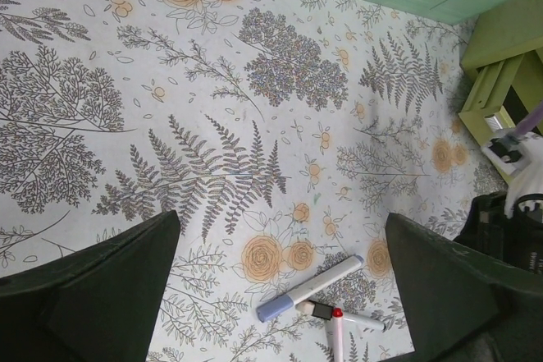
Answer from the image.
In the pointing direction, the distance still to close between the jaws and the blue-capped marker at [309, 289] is 4 centimeters.
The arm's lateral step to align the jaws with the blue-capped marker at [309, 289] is 2 centimeters to the right.
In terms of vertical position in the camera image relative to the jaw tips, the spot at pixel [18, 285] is further down.
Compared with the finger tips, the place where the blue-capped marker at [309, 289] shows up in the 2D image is lower.
